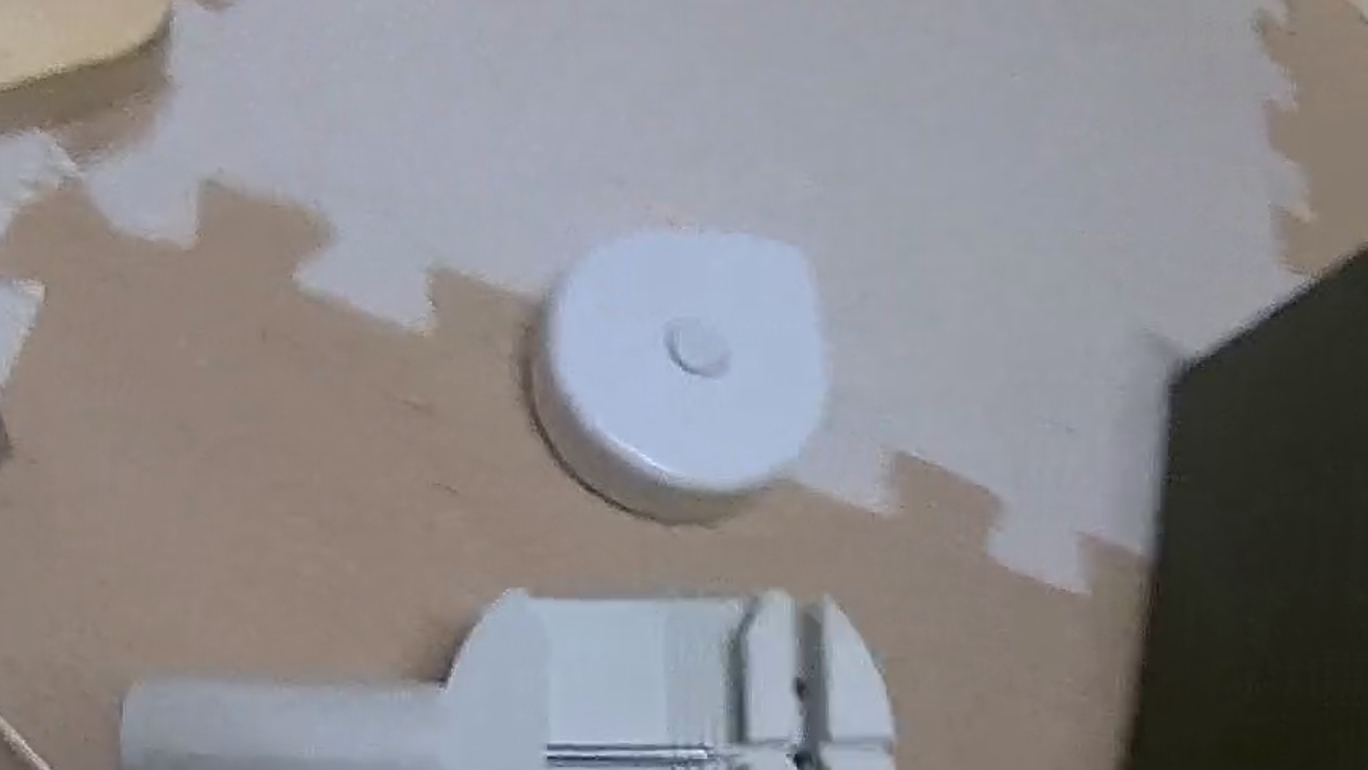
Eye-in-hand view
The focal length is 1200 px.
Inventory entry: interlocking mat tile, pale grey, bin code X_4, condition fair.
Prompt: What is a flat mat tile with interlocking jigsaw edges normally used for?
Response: It is normally joined to matching tiles to make a soft covering for a floor.

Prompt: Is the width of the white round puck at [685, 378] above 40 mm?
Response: yes

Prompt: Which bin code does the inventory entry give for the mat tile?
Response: Bin code X_4

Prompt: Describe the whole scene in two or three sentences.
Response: A smooth white rounded object with one pointed corner rests on a tan surface, partly over the edge of a pale mat with jigsaw-style edges. A light grey mechanical part reaches in from the bottom, and a large dark shape fills the lower right. Part of a yellowish object shows in the top left corner.

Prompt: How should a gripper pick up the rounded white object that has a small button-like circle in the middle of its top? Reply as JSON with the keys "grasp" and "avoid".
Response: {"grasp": "close the jaws gently on opposite sides of its outer wall", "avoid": "pressing down on the raised circle in the middle"}

